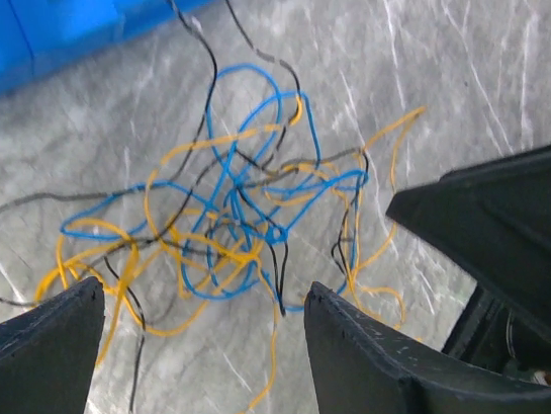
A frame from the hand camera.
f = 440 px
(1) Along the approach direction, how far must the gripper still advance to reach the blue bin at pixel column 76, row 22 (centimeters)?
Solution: 9.3 centimeters
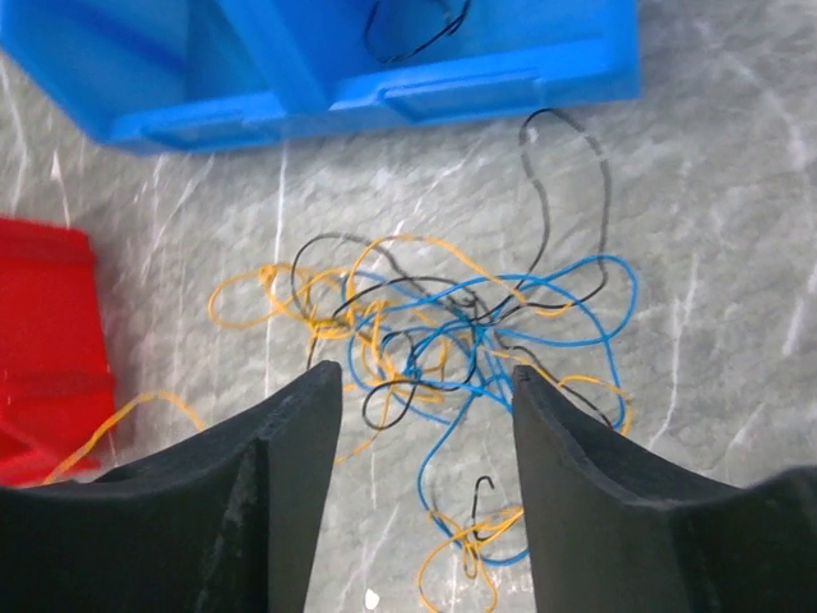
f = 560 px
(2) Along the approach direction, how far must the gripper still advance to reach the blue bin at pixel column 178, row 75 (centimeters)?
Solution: 26.9 centimeters
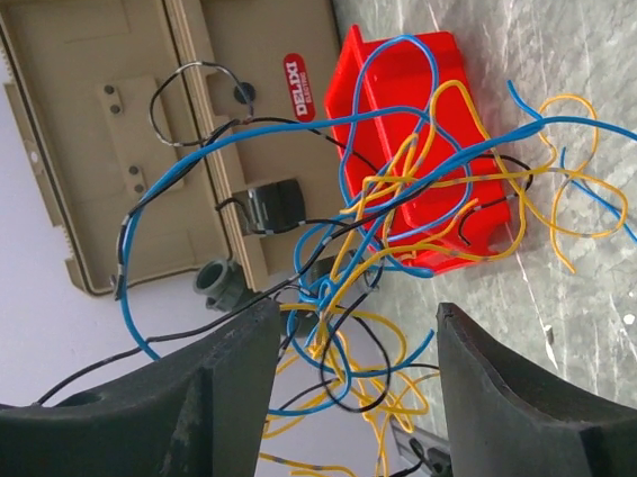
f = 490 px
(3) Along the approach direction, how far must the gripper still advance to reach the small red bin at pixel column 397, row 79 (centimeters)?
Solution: 21.8 centimeters
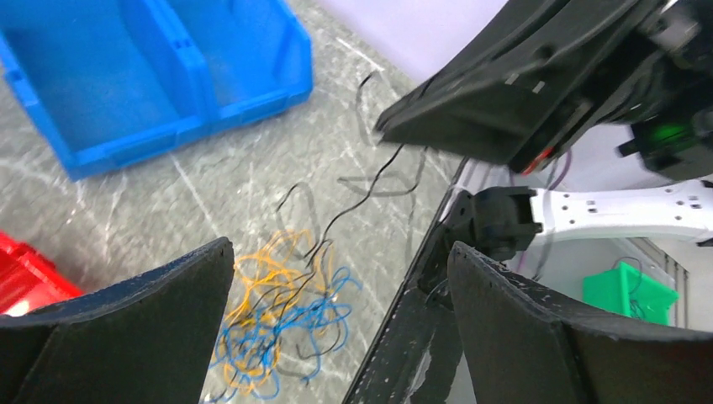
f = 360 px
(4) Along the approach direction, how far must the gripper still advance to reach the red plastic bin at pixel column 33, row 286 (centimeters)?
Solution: 7.3 centimeters
